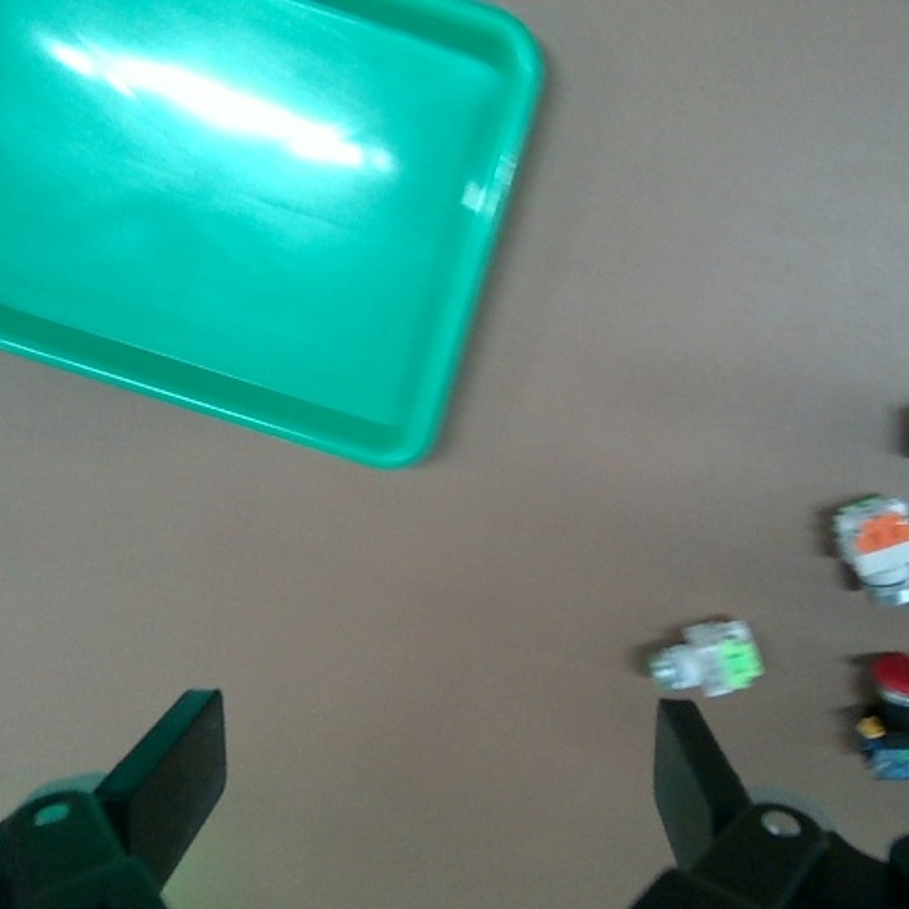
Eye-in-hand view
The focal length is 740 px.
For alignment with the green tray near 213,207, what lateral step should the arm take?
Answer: Left: 14.9 cm.
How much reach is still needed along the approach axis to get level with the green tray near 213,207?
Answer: ~27.6 cm.
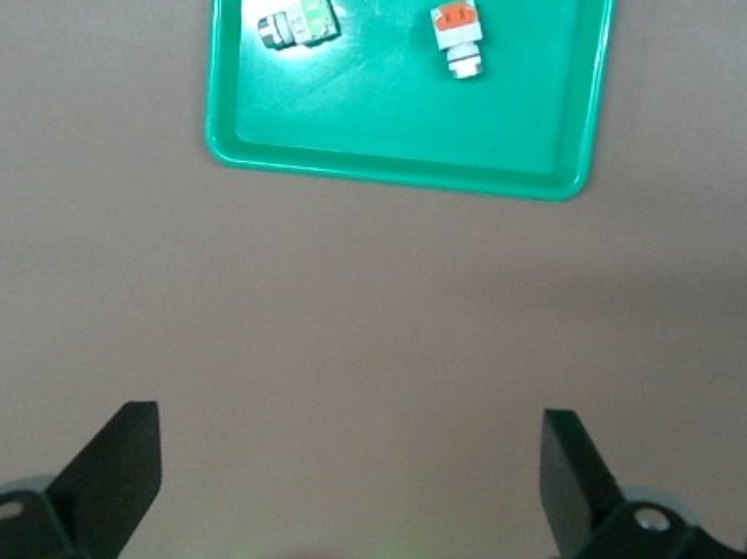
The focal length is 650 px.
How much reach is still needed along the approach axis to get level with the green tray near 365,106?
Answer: ~43.2 cm.
